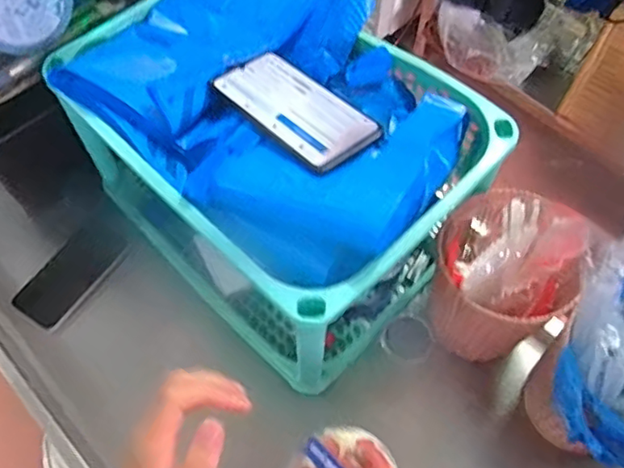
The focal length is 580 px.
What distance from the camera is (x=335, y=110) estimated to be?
509mm

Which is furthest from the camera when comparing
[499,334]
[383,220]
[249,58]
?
[499,334]

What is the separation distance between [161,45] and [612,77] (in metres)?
1.23

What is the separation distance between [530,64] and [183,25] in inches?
49.61

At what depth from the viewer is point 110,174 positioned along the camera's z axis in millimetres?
728

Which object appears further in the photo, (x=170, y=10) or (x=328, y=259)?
(x=170, y=10)

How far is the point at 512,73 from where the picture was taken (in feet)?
5.42

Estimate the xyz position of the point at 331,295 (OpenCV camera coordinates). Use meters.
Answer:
(0.015, 0.047, 0.445)

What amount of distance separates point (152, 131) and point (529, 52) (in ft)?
4.50

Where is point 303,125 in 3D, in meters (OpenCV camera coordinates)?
(-0.007, -0.094, 0.507)

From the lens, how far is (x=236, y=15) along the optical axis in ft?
2.02

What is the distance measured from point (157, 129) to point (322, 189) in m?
0.18

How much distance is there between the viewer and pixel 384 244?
464mm

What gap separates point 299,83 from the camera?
1.780 feet

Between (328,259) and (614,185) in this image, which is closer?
(328,259)

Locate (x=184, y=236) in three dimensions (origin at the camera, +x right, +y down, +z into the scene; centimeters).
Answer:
(-15.9, 0.3, 72.9)

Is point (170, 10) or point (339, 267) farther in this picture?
point (170, 10)

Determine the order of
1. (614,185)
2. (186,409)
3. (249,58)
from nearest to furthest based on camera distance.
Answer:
(186,409) < (249,58) < (614,185)

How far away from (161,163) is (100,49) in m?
0.15

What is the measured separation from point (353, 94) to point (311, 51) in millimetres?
81

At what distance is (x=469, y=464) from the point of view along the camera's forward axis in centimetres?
61.0

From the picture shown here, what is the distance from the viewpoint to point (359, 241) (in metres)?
0.47

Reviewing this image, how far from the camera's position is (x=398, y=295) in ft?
2.29
